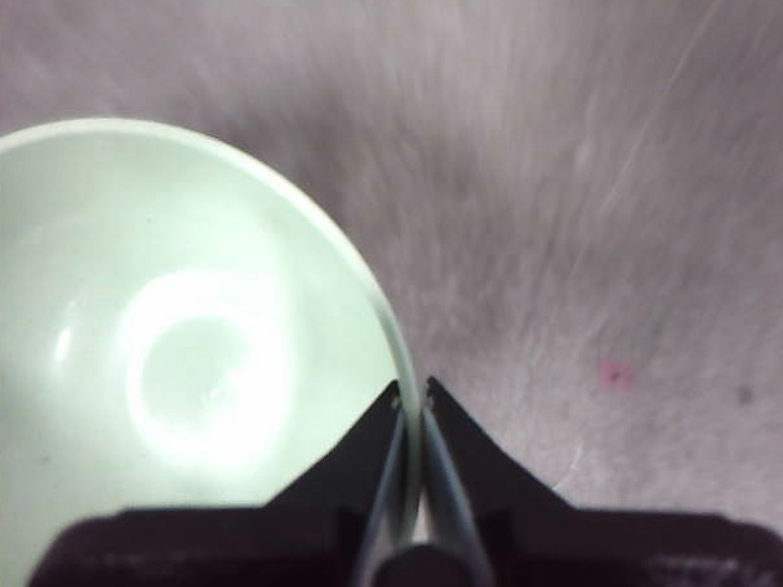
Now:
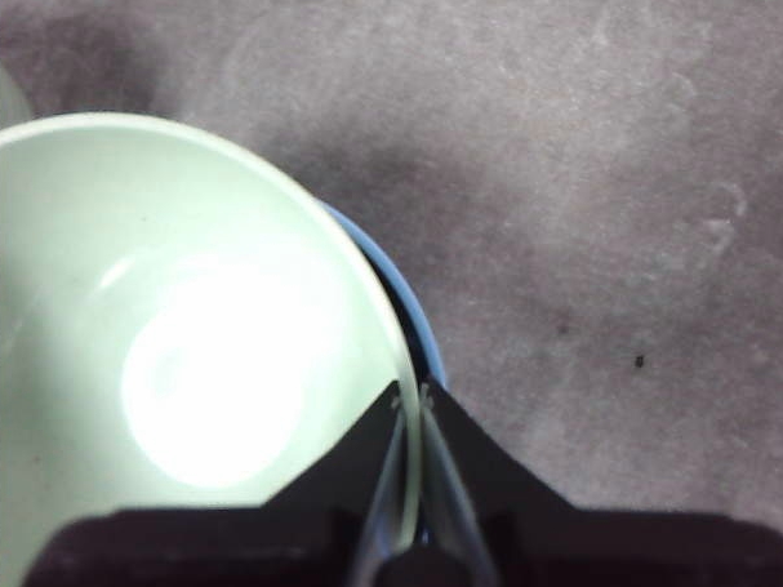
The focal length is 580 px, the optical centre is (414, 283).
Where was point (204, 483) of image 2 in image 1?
out of view
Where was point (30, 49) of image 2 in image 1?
out of view
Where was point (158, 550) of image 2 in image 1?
on the gripper
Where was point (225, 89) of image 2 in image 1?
out of view
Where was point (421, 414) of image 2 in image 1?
on the gripper
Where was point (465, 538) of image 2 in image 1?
on the gripper
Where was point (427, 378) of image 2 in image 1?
on the gripper
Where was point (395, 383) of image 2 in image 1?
on the gripper
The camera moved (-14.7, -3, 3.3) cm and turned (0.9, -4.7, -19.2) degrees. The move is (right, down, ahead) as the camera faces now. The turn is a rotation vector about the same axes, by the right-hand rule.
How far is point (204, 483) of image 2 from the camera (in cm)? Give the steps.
Same point in image 1: out of view, so can't triangulate
Depth ≈ 16.7 cm
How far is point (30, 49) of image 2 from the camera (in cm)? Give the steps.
Same point in image 1: out of view, so can't triangulate
Depth ≈ 24.0 cm
